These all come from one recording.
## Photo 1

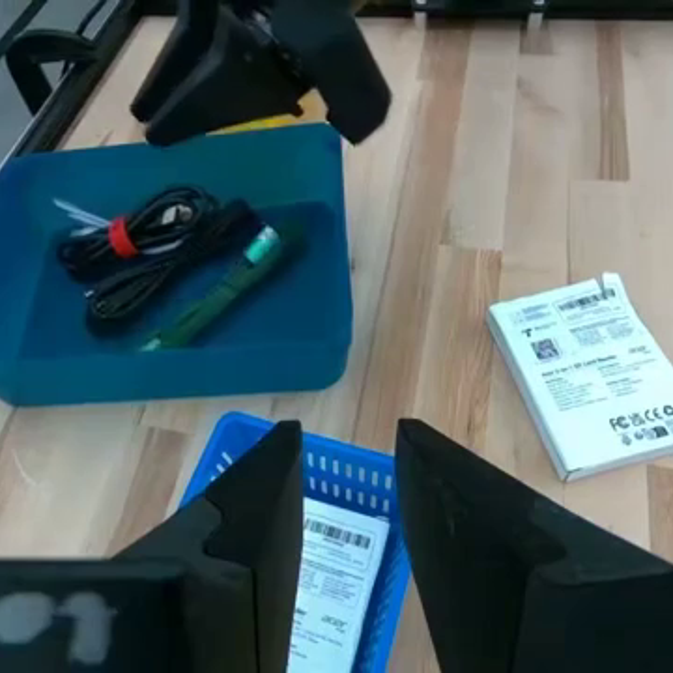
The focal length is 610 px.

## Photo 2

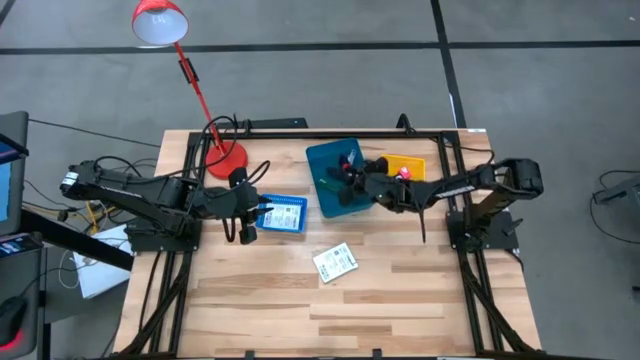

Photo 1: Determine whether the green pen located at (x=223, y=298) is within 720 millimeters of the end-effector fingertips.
yep
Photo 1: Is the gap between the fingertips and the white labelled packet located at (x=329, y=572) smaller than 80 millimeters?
nope
